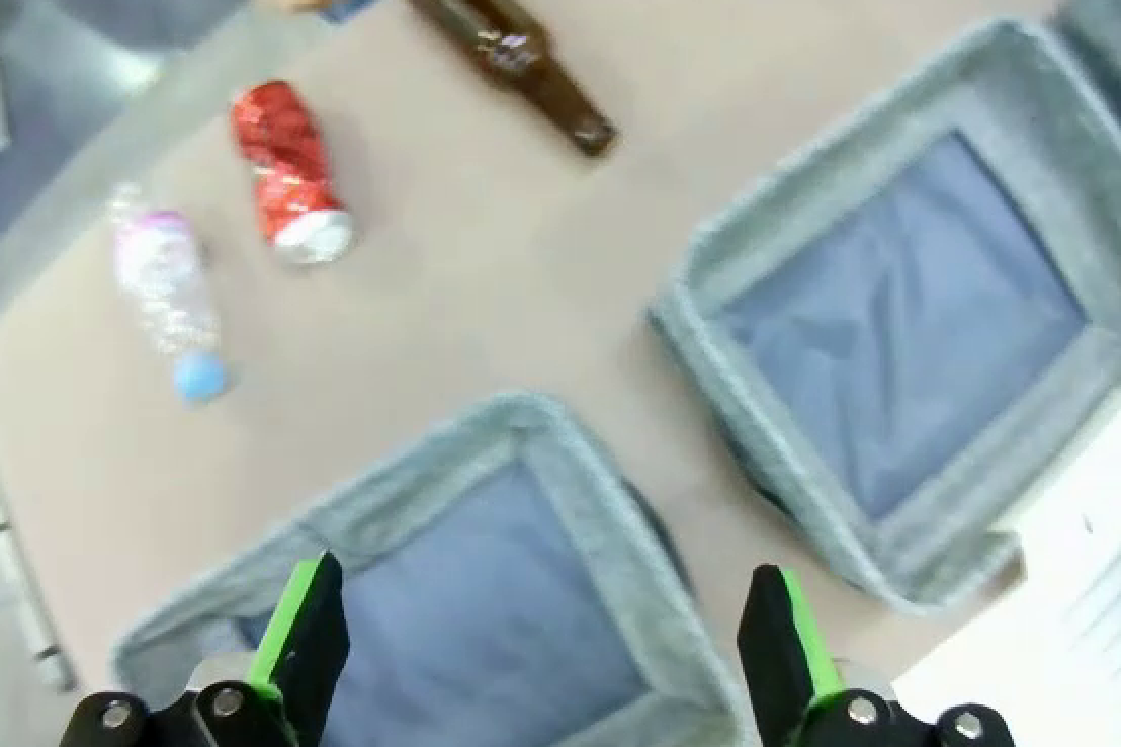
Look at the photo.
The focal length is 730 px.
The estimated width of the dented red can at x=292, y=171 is 5cm.
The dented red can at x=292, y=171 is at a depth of 44cm.
